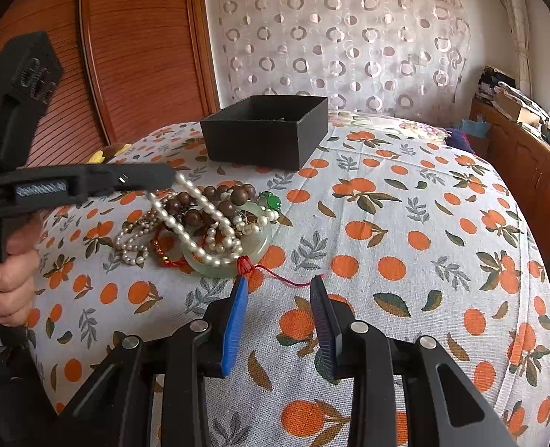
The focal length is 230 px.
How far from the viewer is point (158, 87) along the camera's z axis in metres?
0.900

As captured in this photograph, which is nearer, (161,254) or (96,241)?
(161,254)

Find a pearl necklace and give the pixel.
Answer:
(178, 229)

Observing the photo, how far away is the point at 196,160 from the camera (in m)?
0.298

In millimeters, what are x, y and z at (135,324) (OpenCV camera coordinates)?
(-97, 70, 128)

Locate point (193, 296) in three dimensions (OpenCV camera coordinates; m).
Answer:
(-0.055, 0.049, 0.144)

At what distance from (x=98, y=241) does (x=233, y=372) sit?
201 millimetres

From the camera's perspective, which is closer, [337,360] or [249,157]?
[337,360]

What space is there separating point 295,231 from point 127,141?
39.24 inches

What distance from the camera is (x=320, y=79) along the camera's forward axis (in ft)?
5.694

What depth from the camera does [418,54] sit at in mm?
1230

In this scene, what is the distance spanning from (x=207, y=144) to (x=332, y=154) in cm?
15.7

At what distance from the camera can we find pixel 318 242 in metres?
0.169

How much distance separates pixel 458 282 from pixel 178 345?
0.577 ft

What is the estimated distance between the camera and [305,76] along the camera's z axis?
5.781ft

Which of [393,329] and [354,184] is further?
[354,184]

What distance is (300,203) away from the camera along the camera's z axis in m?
0.206

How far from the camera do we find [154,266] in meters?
0.167
